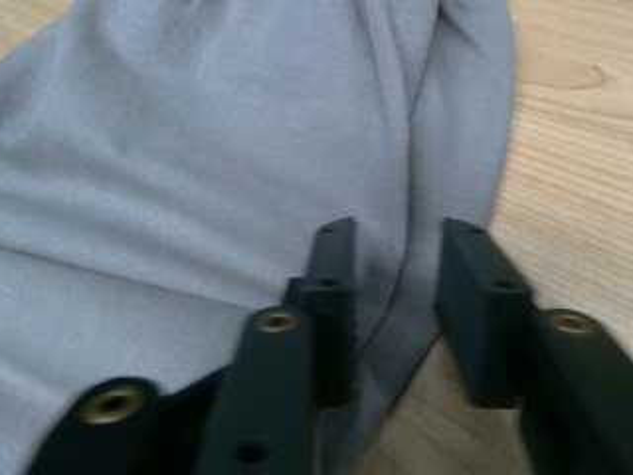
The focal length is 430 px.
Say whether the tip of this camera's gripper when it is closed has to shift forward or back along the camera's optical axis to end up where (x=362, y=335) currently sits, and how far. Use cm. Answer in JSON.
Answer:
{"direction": "back", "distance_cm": 2.1}

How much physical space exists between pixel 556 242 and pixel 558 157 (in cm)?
2.9

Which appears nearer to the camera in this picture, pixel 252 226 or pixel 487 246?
pixel 487 246

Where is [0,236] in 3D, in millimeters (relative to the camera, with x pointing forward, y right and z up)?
(131, -90, 0)

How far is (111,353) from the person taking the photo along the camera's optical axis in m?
0.100

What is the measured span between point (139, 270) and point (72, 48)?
123 millimetres

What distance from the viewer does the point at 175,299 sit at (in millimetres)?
104

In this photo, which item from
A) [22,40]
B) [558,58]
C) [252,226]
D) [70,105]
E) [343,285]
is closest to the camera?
[343,285]

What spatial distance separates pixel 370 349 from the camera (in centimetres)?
8.9

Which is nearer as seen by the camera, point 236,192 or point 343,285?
point 343,285

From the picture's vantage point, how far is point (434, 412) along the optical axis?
3.83 inches

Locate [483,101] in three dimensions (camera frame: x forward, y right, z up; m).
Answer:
(0.136, 0.055, 0.044)

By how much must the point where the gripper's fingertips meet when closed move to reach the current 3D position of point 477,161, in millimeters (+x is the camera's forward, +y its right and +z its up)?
(15, 30, 29)

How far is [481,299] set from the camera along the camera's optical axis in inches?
2.71

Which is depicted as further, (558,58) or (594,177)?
(558,58)

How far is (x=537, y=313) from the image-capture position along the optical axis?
0.222ft

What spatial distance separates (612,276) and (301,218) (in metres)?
0.081

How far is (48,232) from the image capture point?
127 millimetres

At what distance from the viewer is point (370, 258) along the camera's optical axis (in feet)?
0.321

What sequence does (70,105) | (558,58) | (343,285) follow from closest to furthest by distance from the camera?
1. (343,285)
2. (558,58)
3. (70,105)

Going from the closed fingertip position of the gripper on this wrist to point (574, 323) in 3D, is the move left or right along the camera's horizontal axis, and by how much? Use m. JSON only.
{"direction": "right", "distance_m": 0.023}

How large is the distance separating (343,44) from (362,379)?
116 mm

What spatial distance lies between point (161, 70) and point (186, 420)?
147 mm

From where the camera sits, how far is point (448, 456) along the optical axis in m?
0.092

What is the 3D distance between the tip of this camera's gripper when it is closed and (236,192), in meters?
0.047

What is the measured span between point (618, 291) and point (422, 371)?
5.6 centimetres

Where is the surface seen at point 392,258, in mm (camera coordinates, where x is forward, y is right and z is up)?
(97, 17, -5)
